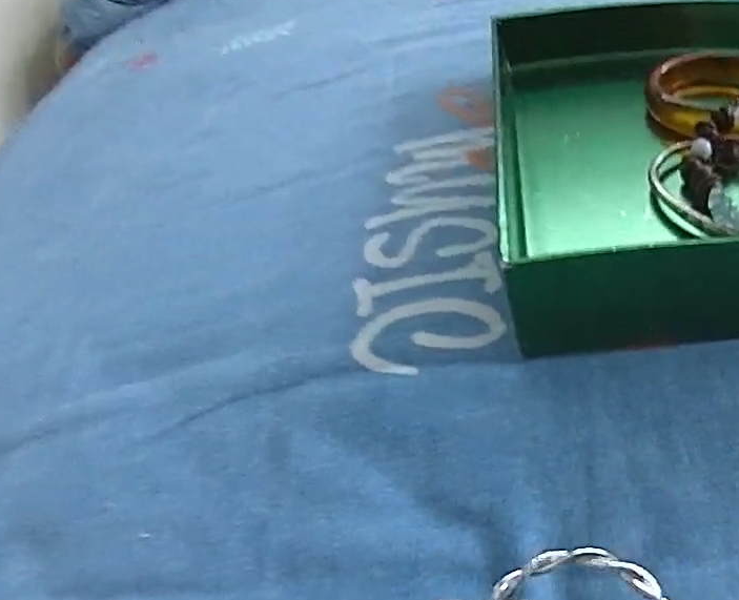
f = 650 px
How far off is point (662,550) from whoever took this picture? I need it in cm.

Roughly 12.9 cm.

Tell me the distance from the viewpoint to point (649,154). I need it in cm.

Roughly 24.0 cm.

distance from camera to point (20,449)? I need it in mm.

Roughly 242 mm.

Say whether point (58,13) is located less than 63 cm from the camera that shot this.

No.

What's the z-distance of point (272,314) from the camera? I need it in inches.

Roughly 9.3 in.

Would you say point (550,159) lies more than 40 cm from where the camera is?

No.

